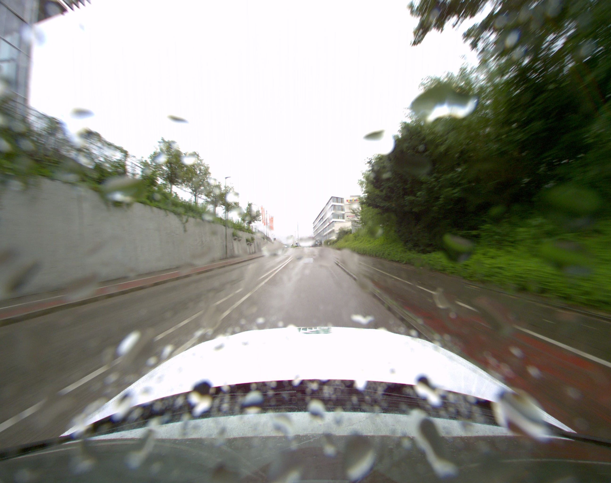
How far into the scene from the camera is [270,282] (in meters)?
9.19

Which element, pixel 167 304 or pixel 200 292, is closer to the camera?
pixel 167 304

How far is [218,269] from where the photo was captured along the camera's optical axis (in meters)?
14.0

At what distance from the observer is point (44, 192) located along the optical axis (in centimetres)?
784

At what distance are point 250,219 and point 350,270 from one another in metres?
33.1

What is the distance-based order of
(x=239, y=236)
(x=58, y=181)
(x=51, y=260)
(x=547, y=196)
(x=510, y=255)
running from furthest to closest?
(x=239, y=236) → (x=58, y=181) → (x=547, y=196) → (x=51, y=260) → (x=510, y=255)

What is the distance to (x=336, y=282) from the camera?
28.2 ft

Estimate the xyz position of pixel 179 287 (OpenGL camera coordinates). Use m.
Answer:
(-5.23, -1.87, -9.19)

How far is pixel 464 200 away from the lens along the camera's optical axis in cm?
993

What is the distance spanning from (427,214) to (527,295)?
5.66m

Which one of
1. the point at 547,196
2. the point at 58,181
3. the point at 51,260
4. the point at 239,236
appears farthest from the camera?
the point at 239,236

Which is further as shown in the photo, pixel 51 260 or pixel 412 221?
pixel 412 221

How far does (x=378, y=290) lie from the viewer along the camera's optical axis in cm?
620

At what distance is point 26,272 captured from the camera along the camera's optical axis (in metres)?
7.02

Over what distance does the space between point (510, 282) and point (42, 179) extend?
578 inches

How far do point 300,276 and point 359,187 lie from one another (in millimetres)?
9851

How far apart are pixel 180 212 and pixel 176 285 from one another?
26.1 ft

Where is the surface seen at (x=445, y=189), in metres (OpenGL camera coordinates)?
(4.87, 1.80, -8.22)

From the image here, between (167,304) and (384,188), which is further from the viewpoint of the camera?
(384,188)

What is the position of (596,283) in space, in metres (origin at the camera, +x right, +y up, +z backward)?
(4.76, -0.71, -3.79)

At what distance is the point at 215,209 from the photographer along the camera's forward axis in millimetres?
27001

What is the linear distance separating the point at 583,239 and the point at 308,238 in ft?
192

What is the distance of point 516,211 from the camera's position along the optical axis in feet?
33.5
